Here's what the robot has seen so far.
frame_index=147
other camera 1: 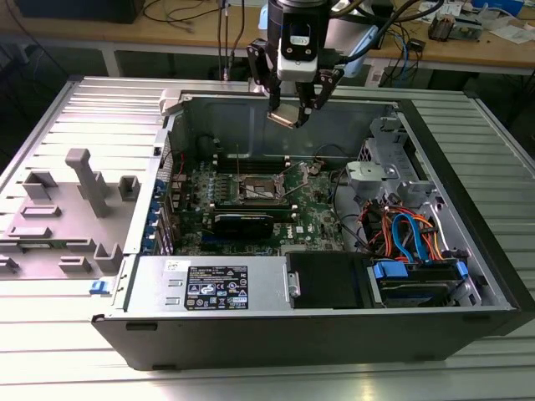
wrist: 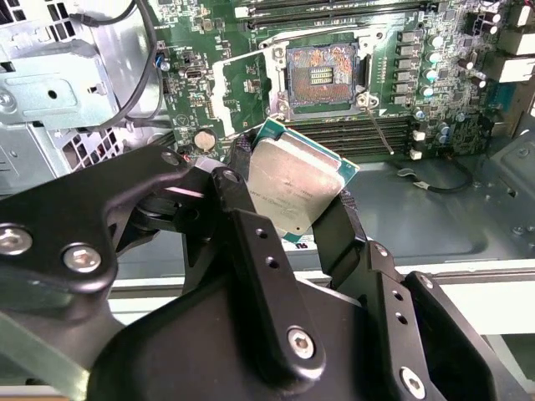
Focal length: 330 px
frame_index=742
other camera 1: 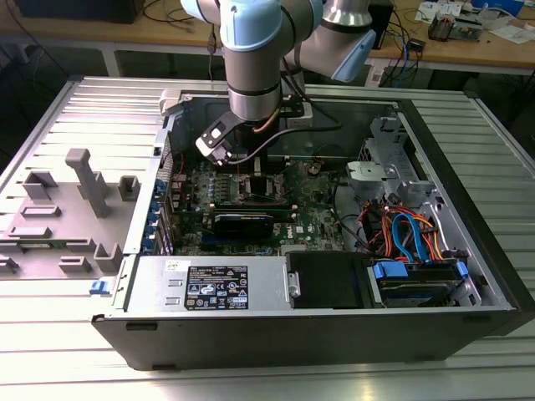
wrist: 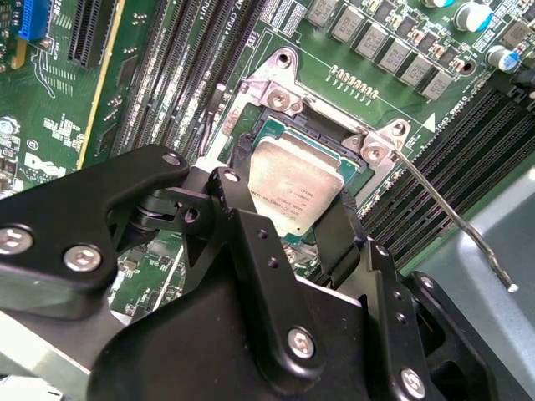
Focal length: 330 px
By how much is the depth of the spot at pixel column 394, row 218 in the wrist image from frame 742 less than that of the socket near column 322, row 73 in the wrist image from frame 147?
122mm
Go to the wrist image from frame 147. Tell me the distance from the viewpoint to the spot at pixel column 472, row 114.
305mm
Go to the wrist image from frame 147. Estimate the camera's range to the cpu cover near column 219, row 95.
251mm
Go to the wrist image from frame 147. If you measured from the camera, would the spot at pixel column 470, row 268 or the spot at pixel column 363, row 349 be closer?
The spot at pixel column 363, row 349
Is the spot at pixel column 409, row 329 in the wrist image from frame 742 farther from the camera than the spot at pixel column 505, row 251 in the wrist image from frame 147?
Nope
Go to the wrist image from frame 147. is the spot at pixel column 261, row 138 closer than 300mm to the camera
Yep
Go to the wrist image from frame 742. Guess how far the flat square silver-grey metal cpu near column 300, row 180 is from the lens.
144mm
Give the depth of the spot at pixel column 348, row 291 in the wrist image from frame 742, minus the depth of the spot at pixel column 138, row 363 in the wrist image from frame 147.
56mm
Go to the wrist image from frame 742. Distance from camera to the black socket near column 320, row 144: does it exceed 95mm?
Yep
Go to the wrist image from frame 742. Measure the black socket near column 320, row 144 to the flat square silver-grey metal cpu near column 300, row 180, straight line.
17mm
